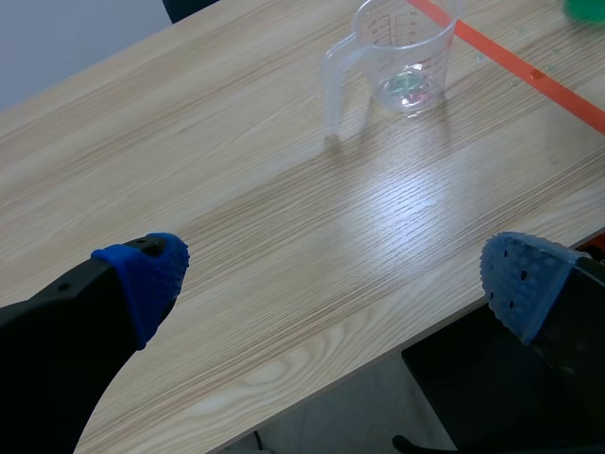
Q1. Between the surface at column 562, row 162 and the surface at column 391, row 53, what's the distance? I need it in inches.
A1. 6.8

Q2. Between the surface at column 152, row 240 and the surface at column 144, row 213, what's the distance? I need it in inches.
A2. 12.9

Q3. Between the surface at column 132, row 288 and the surface at column 488, row 186, what's the distance? I need it in inches.
A3. 12.2

